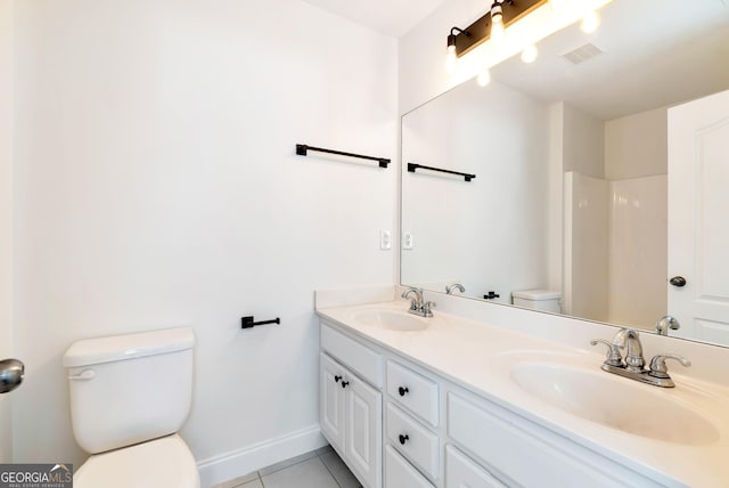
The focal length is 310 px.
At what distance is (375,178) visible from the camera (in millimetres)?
1988

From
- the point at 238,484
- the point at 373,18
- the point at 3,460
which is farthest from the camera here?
the point at 373,18

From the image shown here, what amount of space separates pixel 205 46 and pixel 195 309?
1.25 metres

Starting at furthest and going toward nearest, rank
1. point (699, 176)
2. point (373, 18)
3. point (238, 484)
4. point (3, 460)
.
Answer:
point (373, 18) > point (238, 484) > point (3, 460) > point (699, 176)

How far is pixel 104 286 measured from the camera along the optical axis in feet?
4.31

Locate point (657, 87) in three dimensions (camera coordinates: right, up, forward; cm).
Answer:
(93, 50, 100)

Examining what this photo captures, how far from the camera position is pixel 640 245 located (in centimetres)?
102

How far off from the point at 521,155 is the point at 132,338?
183 cm

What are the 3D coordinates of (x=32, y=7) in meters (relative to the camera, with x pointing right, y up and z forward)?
(-1.27, 0.91, 1.20)

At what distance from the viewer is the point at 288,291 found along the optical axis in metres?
1.71

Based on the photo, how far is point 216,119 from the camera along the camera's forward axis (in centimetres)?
152

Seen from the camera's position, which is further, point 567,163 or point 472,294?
point 472,294

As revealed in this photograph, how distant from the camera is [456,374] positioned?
91 cm

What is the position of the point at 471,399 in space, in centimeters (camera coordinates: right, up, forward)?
(30, -43, 87)

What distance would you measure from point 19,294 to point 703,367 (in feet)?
7.46

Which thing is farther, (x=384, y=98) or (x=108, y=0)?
(x=384, y=98)

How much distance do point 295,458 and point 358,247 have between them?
1.21m

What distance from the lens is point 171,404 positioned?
1247mm

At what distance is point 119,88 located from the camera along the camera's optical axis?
4.38 ft

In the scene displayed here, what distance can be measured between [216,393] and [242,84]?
60.6 inches

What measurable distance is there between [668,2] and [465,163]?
2.90 feet

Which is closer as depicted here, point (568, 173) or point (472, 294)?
point (568, 173)

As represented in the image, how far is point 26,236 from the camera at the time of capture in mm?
1198
